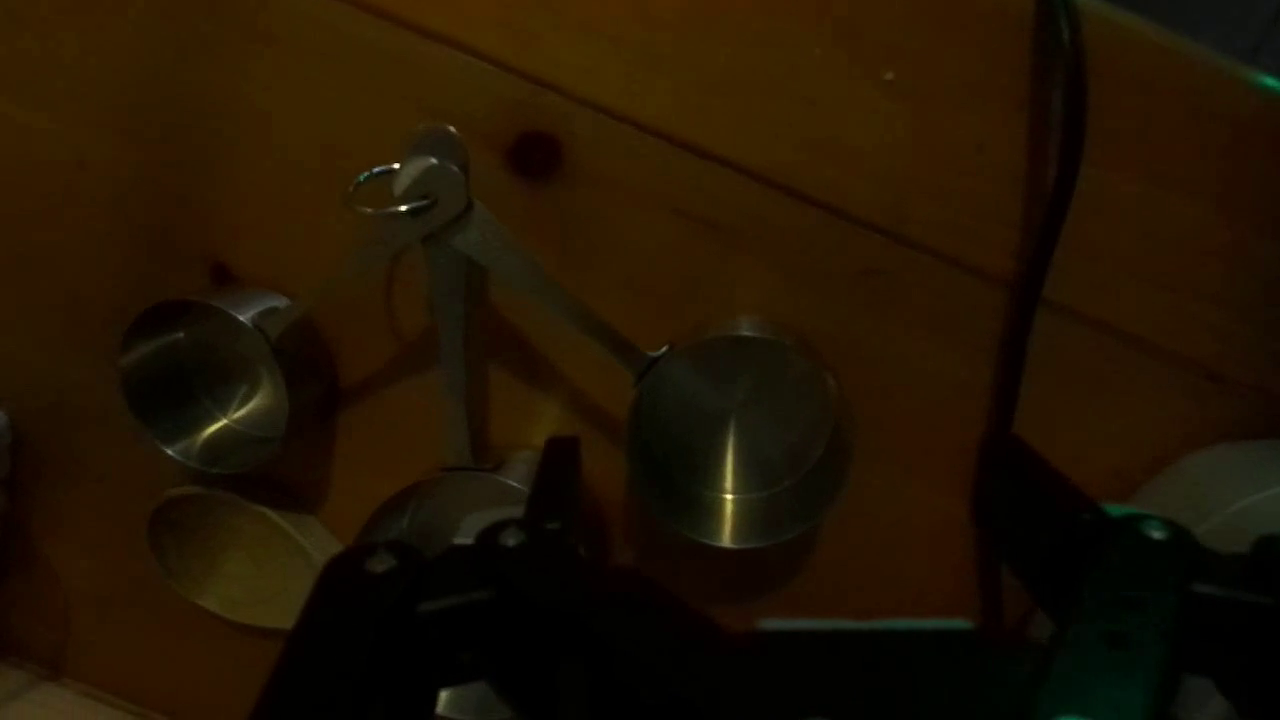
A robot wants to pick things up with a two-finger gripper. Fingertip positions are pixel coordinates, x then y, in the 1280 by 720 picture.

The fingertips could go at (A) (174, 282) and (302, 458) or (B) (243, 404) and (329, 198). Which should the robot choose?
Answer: A

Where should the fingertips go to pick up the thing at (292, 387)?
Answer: [[179, 263], [298, 473]]

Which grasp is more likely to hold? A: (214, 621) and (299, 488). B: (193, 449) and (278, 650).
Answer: A

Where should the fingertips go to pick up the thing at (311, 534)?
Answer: [[159, 583], [348, 522]]

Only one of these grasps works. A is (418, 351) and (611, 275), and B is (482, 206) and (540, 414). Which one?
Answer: A

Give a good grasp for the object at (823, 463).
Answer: [[637, 518], [649, 289]]

